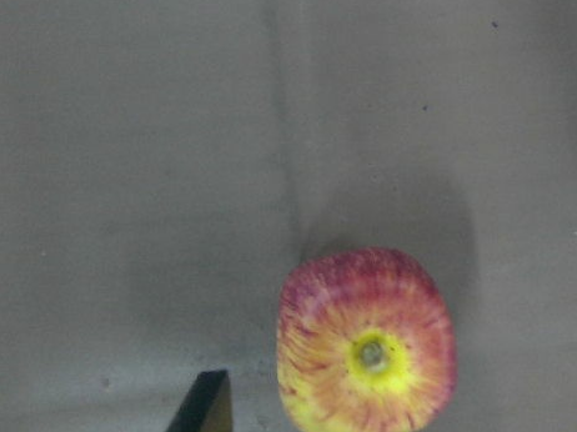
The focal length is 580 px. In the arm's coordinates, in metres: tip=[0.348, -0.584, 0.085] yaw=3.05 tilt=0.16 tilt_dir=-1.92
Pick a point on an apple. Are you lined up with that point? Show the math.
Apple: pixel (365, 326)
Spot straight below the gripper: (396, 361)
Offset right in the image ≈ -0.010 m
Offset up in the image ≈ 0.012 m
Image right, in the arm's axes = (cos(yaw), sin(yaw)) = (cos(3.05), sin(3.05)) = (-0.996, 0.091)
Image up, in the arm's axes = (-sin(yaw), cos(yaw)) = (-0.091, -0.996)
Move = offset right * image right + offset up * image up = -0.010 * (-0.996, 0.091) + 0.012 * (-0.091, -0.996) = (0.009, -0.013) m
Goal = tip + move = (0.348, -0.584) + (0.009, -0.013) = (0.357, -0.597) m
Distance to move = sqrt(0.009^2 + (-0.013)^2) = 0.016 m
Lined up (within 0.02 m)? 0.016 < 0.02, so yes
